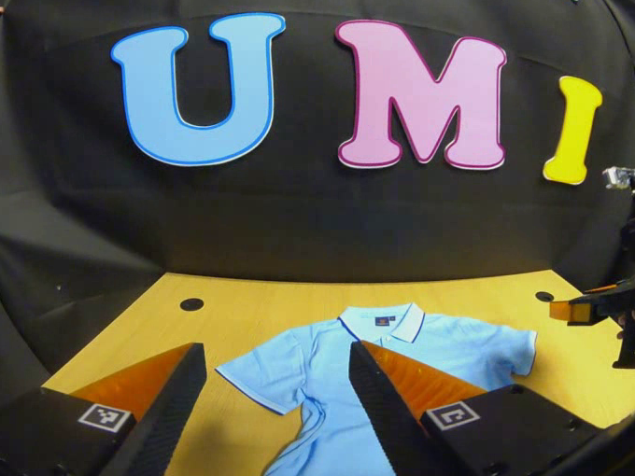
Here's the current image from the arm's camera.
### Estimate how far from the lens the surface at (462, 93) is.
about 448 millimeters

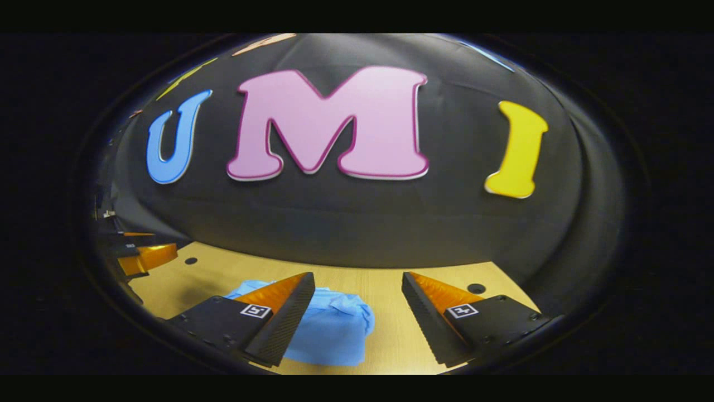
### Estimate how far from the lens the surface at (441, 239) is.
about 362 millimeters

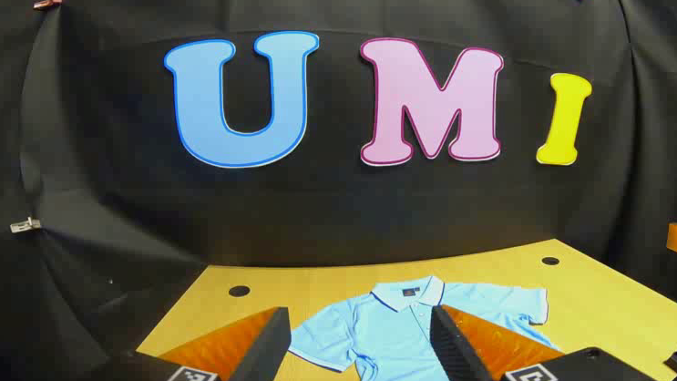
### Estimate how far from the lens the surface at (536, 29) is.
about 523 millimeters

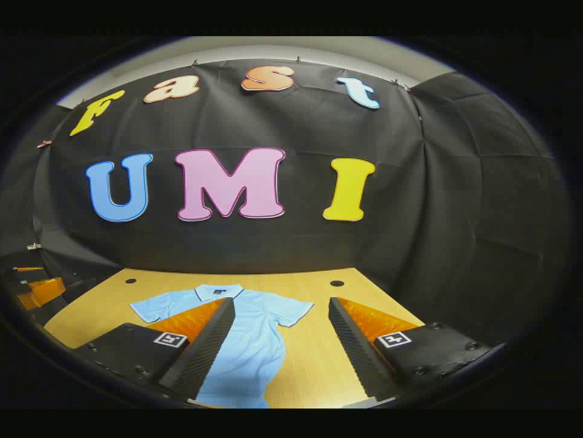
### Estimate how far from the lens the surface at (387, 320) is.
about 89 millimeters

